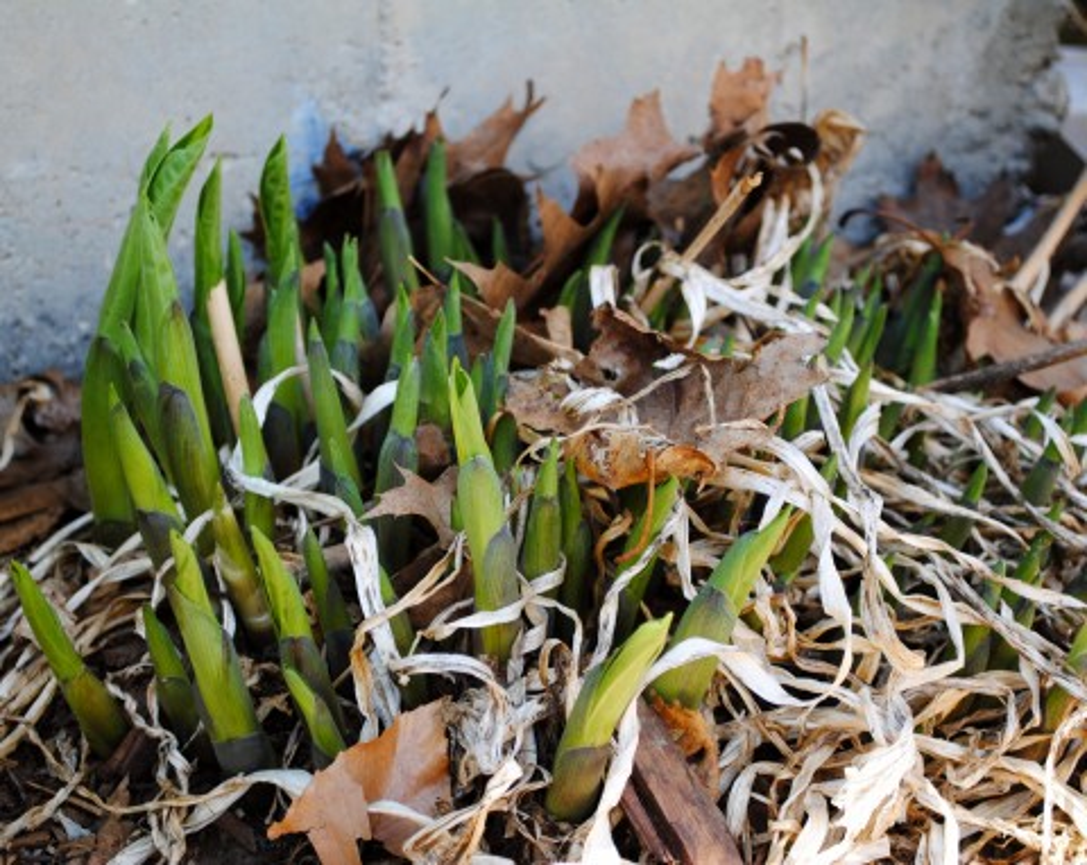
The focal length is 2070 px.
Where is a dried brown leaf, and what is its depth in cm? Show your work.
Pixel: (628, 161)
Edge pixels: (576, 213), (664, 123)
Span in pixels = √((664 − 576)² + (213 − 123)²) = 126 px
True span ≈ 5.6 cm
Distance = focal length × true span ÷ span in pixels = 2070 × 5.6 ÷ 126 = 92.0 cm
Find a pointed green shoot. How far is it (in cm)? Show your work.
Pixel: (601, 723)
Edge pixels: (555, 818), (669, 614)
Span in pixels = √((669 − 555)² + (818 − 614)²) = 234 px
True span ≈ 7.3 cm
Distance = focal length × true span ÷ span in pixels = 2070 × 7.3 ÷ 234 = 64.6 cm
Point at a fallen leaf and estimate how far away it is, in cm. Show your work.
Pixel: (664, 401)
Edge pixels: (510, 413), (823, 379)
Span in pixels = √((823 − 510)² + (413 − 379)²) = 315 px
True span ≈ 11.0 cm
Distance = focal length × true span ÷ span in pixels = 2070 × 11.0 ÷ 315 = 72.3 cm
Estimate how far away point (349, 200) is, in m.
0.924
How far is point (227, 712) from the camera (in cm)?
67.4
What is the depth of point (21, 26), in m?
0.835
